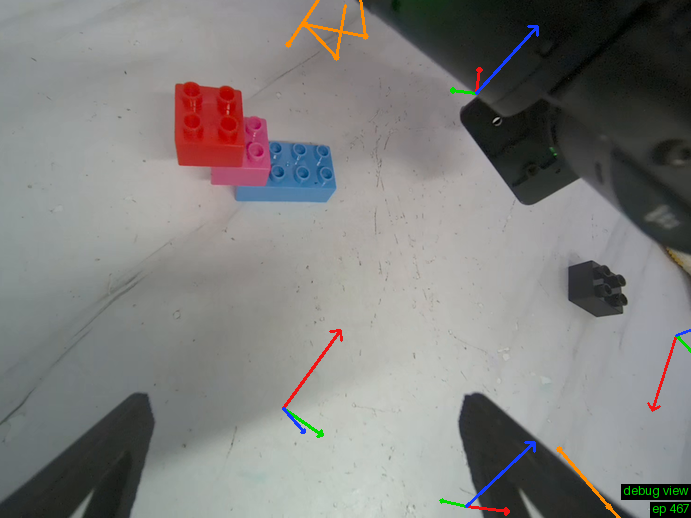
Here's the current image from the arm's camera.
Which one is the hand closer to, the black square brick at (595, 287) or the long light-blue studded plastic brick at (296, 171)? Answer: the long light-blue studded plastic brick
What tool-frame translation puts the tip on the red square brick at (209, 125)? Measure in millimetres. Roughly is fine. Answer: left: 48 millimetres / up: 63 millimetres / forward: 94 millimetres
